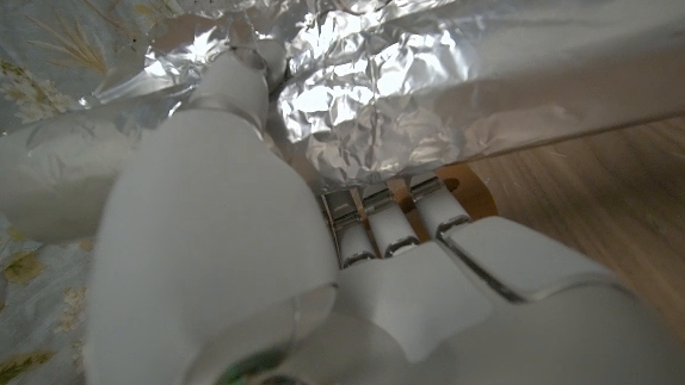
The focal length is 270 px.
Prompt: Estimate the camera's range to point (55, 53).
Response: 37.4 centimeters

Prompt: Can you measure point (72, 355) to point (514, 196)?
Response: 48.3 centimeters

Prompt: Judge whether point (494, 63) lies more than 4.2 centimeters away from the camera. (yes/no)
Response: yes

